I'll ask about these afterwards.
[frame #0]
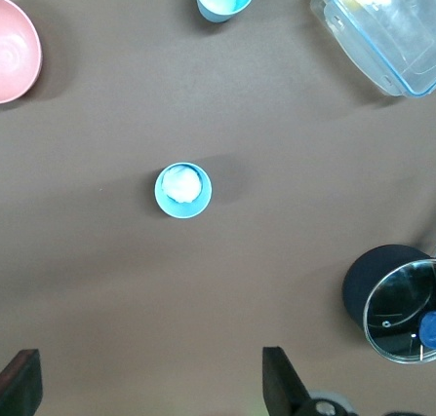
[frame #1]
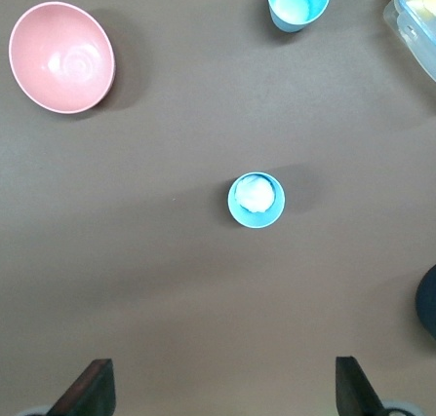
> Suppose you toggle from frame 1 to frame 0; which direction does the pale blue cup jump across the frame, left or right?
Left.
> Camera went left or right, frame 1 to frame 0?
Right.
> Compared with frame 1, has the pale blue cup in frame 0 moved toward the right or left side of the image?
Left.
